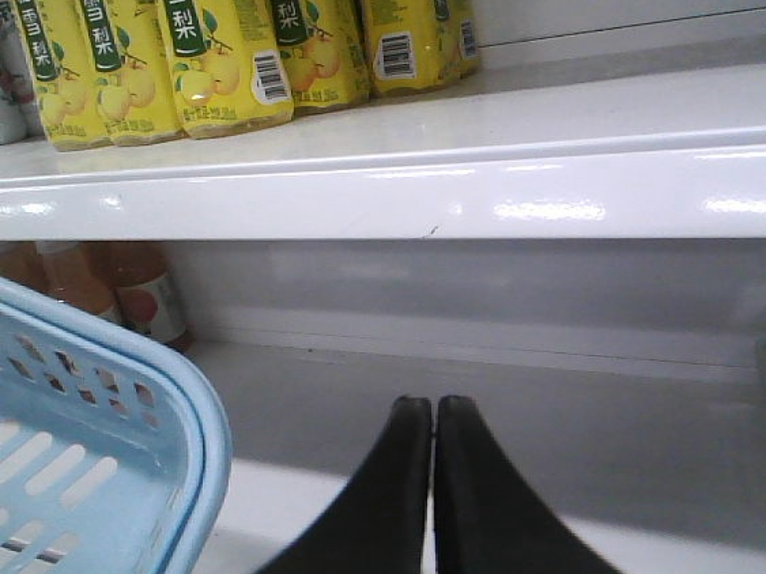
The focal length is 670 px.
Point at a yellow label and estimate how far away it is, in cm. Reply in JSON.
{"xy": [231, 87], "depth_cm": 39.7}
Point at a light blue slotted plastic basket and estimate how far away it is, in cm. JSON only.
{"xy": [116, 431], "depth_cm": 32.1}
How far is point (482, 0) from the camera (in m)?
0.569
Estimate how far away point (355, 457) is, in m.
0.607
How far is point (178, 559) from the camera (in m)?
0.225
